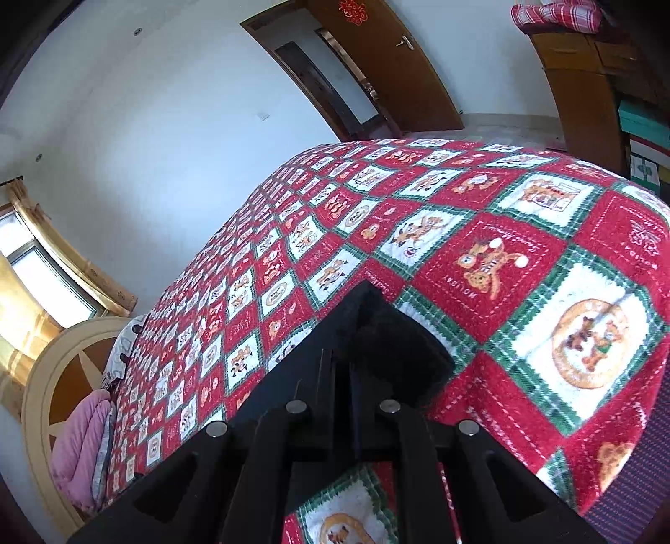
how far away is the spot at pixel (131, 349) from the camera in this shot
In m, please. It's 1.11 m away.
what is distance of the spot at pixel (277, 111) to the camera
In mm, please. It's roughly 1917 mm from the lens.
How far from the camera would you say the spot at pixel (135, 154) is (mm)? The depth is 1562 mm.
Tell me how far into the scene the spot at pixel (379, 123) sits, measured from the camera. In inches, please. 138 in from the camera.
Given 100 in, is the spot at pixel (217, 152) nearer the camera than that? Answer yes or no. Yes
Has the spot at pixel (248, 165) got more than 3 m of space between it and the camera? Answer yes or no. No
